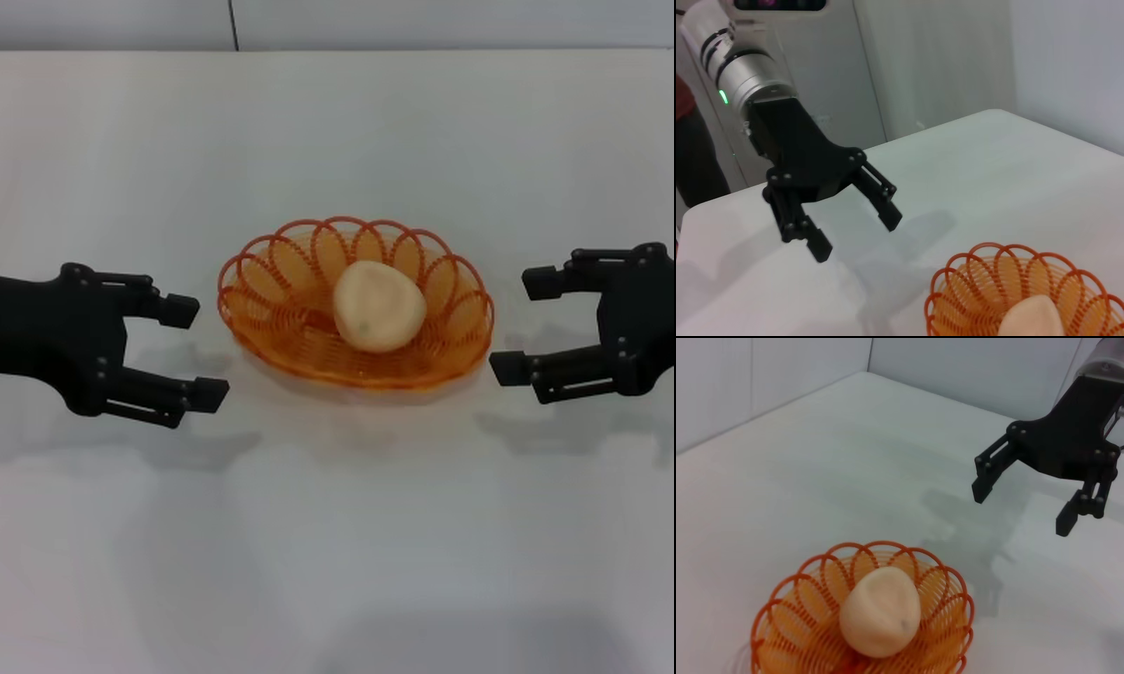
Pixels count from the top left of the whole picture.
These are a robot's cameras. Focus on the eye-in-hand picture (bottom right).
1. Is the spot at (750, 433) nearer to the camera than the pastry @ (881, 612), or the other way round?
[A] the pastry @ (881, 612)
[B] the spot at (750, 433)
[A] the pastry @ (881, 612)
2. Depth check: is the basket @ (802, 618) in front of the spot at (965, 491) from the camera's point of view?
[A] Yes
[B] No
[A] Yes
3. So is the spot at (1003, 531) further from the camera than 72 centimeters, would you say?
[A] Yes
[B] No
[B] No
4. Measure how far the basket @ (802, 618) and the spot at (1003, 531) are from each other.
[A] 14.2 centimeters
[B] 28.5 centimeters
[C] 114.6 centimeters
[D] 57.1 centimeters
[B] 28.5 centimeters
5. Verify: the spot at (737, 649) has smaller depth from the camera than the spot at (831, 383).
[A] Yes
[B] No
[A] Yes
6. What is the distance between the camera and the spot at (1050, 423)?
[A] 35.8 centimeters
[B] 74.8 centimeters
[A] 35.8 centimeters
